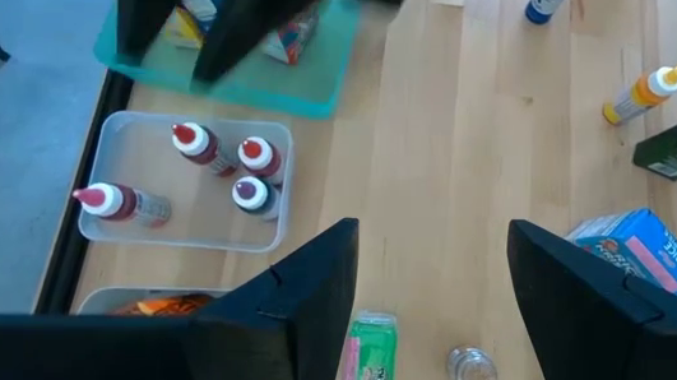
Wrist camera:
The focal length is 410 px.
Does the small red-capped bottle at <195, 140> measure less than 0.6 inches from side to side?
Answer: No
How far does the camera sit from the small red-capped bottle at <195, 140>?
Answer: 14.6 inches
